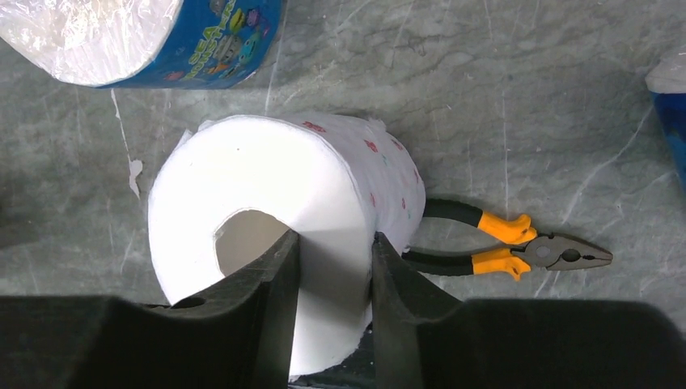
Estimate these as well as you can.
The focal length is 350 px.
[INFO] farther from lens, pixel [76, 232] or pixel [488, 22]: pixel [76, 232]
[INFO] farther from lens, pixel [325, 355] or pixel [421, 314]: pixel [325, 355]
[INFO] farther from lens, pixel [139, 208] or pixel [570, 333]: pixel [139, 208]
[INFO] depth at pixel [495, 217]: 23.0 centimeters
